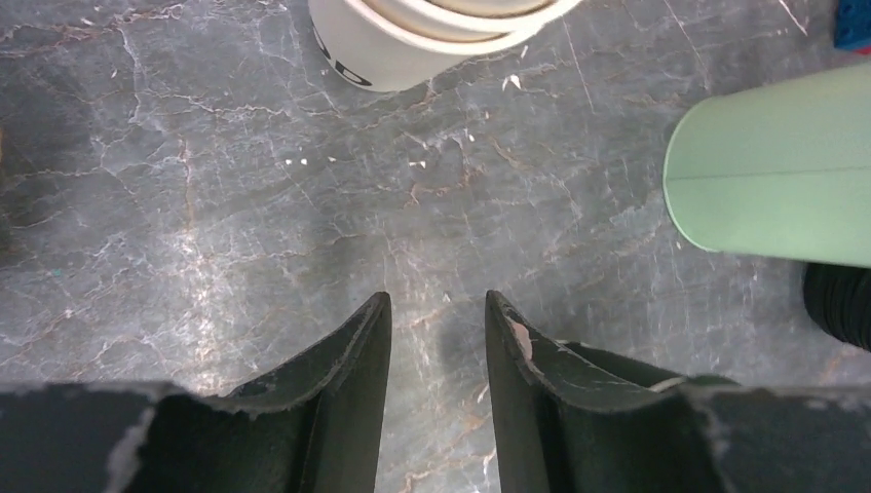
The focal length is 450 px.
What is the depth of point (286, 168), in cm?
21.6
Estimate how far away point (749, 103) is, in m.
0.252
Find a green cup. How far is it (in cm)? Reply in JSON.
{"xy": [766, 174], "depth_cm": 22.6}
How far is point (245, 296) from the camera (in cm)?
21.6
